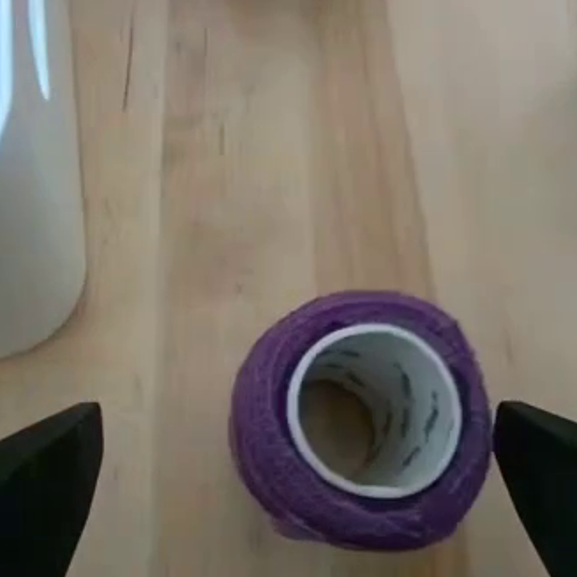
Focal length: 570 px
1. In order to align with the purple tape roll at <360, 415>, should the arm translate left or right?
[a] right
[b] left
[a] right
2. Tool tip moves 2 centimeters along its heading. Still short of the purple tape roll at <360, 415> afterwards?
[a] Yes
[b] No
[a] Yes
